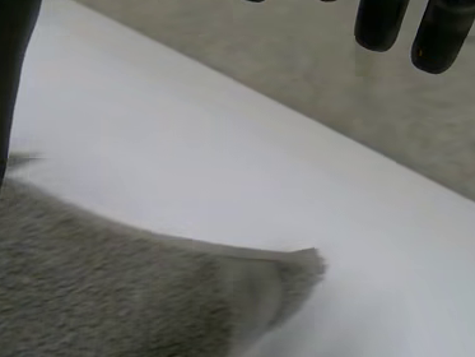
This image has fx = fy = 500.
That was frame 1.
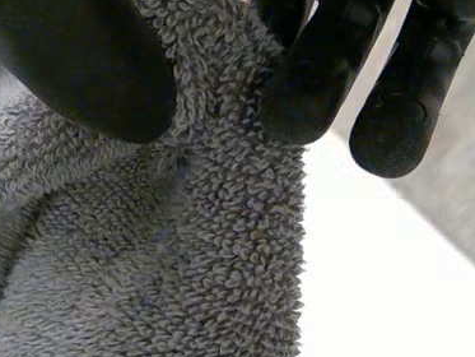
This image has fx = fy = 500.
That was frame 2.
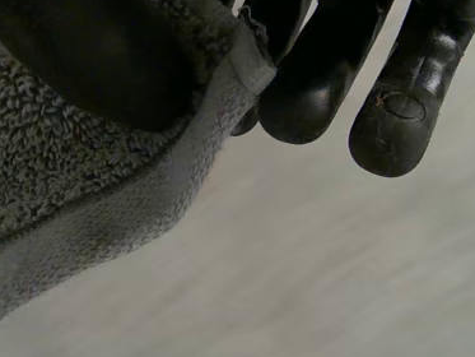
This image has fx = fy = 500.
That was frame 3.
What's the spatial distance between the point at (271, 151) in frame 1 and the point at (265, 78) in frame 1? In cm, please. around 19.5 cm
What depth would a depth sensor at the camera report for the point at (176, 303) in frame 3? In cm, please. around 54.0 cm
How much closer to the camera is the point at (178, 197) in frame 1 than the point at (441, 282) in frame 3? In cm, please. 14.7 cm
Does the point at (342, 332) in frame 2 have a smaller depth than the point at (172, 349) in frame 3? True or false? true
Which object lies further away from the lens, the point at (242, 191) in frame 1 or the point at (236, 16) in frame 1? the point at (236, 16) in frame 1
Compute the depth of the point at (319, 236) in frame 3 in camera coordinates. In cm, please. around 55.5 cm
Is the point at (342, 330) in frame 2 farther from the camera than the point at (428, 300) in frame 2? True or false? false
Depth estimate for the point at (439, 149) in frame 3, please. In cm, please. around 56.9 cm
